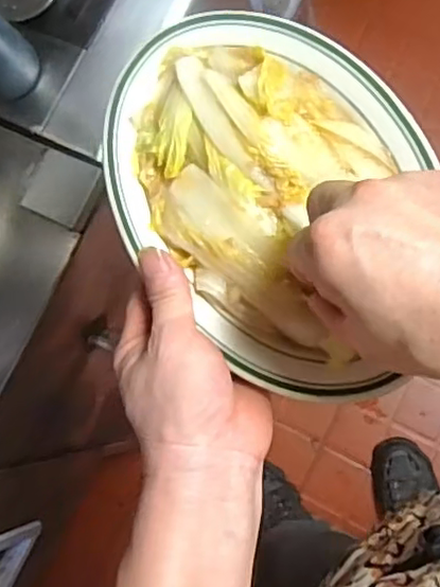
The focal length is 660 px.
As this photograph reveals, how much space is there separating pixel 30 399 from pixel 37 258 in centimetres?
14.9

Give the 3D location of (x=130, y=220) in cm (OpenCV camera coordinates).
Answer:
(-5.2, -4.4, 38.9)

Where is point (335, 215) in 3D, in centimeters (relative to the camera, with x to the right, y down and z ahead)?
(4.8, -3.2, 26.5)

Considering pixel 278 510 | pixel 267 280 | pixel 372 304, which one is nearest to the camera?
pixel 372 304

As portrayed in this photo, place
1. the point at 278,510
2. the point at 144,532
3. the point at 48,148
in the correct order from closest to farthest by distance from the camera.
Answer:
the point at 144,532, the point at 48,148, the point at 278,510

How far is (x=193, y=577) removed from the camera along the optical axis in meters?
0.328

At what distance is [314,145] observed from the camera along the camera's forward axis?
0.374 m

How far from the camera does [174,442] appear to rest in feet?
1.096

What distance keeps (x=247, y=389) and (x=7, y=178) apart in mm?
414

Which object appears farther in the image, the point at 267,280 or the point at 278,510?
the point at 278,510

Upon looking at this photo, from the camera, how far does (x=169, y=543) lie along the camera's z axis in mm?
330

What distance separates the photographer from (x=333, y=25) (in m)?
1.417

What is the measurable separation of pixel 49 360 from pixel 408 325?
45.6cm

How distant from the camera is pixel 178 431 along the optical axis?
1.095 feet

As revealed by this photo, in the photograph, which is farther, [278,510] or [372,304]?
[278,510]

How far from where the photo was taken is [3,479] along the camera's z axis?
72.0 centimetres

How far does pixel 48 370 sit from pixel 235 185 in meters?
0.352

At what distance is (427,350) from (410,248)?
40 mm

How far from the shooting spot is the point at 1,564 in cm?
83.8

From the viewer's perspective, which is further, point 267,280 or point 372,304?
point 267,280

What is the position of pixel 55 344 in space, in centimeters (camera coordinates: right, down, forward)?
(-15.5, 4.7, 64.2)

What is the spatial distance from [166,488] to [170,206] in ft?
0.515

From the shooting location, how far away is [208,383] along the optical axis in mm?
336
